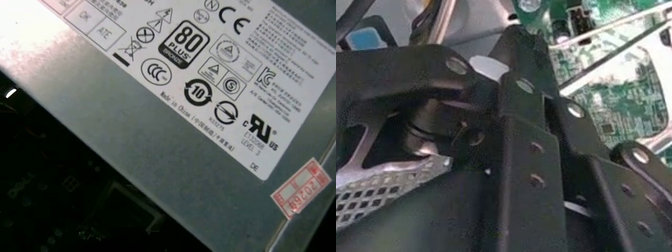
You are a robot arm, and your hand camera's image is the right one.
> Could you tell me how far apart pixel (350, 91) and pixel (378, 23) really are?
I'd say 0.112m.
> I'm trying to tell which is farther from the camera, pixel (350, 91) or pixel (668, 221).
I think pixel (668, 221).
> please estimate depth for pixel (582, 121)
I'd estimate 0.126m.
> What depth would a depth sensor at the camera report for pixel (370, 145)?
0.102m, roughly.
